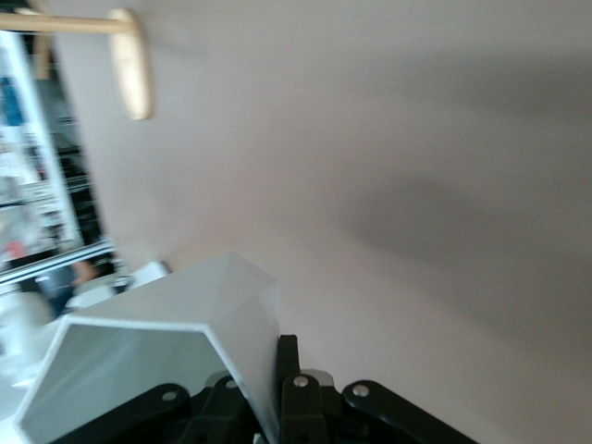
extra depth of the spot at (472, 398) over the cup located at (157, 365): 19.9 centimetres
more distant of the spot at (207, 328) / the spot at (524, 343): the spot at (524, 343)
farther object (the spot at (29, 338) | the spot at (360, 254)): the spot at (29, 338)
